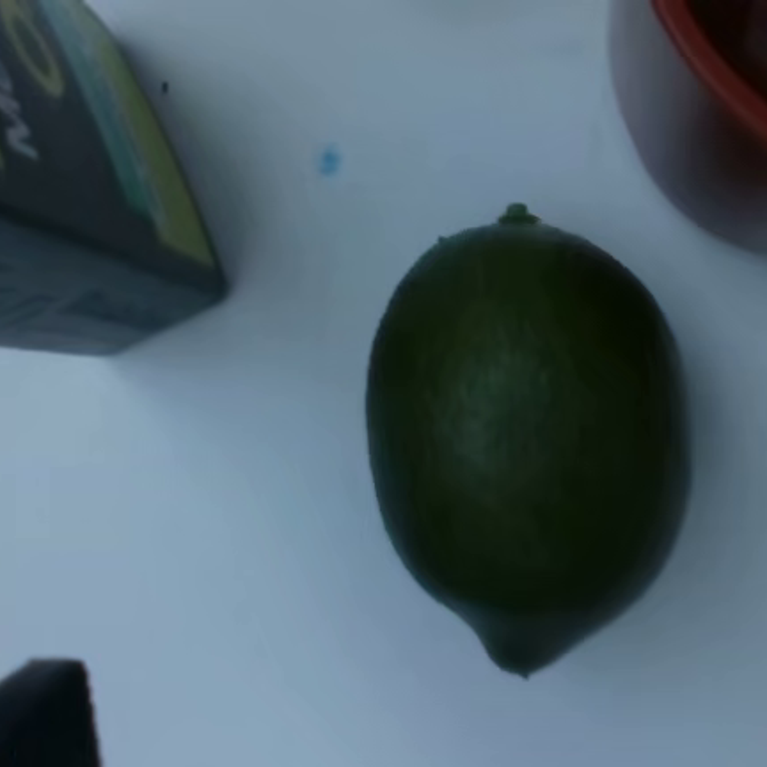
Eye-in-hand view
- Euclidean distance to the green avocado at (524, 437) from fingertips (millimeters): 63
